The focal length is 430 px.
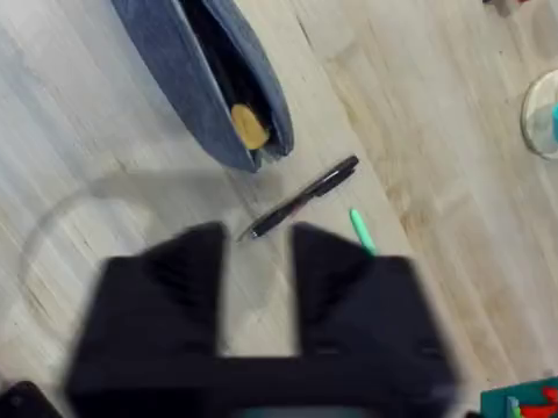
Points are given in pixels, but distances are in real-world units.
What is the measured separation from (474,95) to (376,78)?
12.1 cm

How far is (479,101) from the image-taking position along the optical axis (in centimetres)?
47.3

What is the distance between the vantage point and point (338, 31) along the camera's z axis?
414mm

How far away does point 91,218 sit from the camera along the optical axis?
0.37 metres

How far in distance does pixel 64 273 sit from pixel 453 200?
0.40 meters

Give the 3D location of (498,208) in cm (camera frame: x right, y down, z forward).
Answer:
(24.9, -0.1, 50.1)

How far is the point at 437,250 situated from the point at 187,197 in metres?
0.28

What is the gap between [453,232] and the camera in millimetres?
487

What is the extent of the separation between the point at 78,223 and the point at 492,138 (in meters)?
0.44

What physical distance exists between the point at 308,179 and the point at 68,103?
0.23 meters

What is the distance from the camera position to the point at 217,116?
0.32m

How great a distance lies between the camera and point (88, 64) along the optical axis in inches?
13.77

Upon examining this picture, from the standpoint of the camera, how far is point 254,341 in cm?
43.1

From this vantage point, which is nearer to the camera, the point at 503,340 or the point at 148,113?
the point at 148,113

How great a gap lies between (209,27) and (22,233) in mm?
235

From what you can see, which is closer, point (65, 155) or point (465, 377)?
point (65, 155)

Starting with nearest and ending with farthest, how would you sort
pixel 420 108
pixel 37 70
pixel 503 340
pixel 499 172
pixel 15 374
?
pixel 37 70 < pixel 15 374 < pixel 420 108 < pixel 499 172 < pixel 503 340

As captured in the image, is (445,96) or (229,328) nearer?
(229,328)

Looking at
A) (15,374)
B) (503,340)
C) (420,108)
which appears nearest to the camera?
(15,374)

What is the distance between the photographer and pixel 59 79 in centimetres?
34.5

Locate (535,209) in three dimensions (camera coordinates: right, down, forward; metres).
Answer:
(0.300, 0.001, 0.518)

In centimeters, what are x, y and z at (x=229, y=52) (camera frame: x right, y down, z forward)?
(-4.1, -12.9, 34.6)

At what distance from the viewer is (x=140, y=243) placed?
0.38 meters
